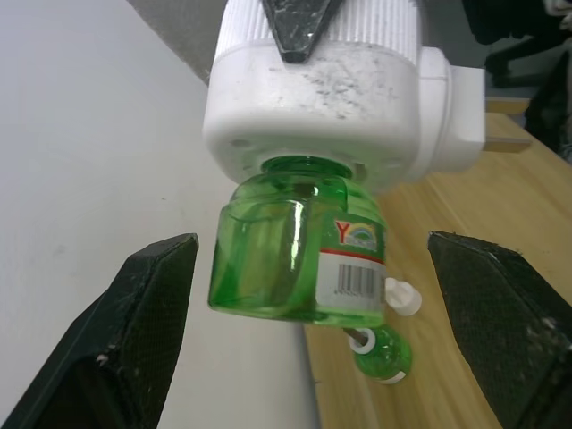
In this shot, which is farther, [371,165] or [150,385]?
[371,165]

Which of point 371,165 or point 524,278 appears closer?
point 524,278

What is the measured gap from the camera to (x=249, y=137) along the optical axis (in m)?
0.079

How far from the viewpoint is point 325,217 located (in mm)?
81

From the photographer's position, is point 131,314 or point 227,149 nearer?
point 131,314

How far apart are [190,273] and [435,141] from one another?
0.217 ft

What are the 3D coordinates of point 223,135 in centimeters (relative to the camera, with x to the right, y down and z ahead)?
(-1.4, -1.8, 8.1)

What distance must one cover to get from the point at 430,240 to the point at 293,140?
48mm

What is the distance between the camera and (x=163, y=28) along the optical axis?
52.7cm

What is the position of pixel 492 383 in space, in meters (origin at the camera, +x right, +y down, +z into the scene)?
(0.043, 0.035, 0.072)

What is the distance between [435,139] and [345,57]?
0.030 meters

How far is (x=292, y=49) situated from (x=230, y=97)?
0.017 meters

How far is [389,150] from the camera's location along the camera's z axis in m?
0.079

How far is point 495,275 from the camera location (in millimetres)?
69

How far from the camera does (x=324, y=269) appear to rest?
0.079 meters

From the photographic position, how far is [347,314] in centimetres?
7.9

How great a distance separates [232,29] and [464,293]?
0.264 ft

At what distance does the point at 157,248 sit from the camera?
8.1 cm

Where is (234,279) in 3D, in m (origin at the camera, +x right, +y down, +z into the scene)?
(-0.012, 0.016, 0.085)

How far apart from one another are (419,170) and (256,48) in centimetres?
5.1

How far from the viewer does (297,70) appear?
7.3cm
